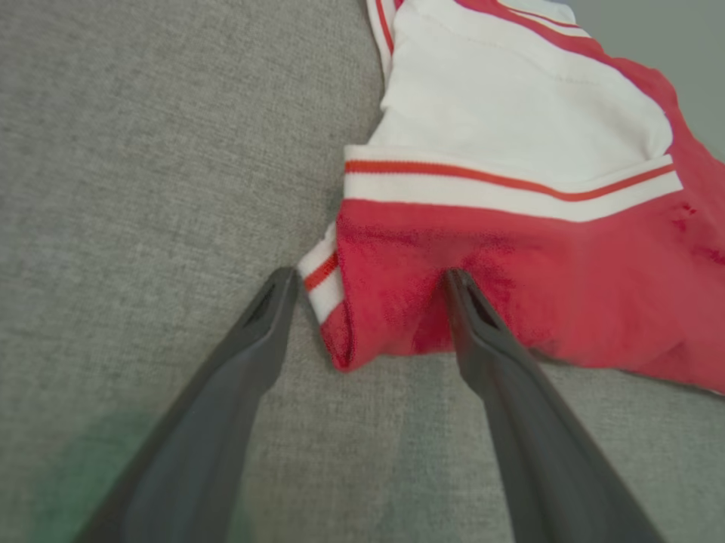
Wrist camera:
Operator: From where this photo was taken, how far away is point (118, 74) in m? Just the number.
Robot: 0.095
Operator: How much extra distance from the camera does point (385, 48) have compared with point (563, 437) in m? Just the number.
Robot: 0.080
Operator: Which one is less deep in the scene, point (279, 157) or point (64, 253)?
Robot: point (64, 253)
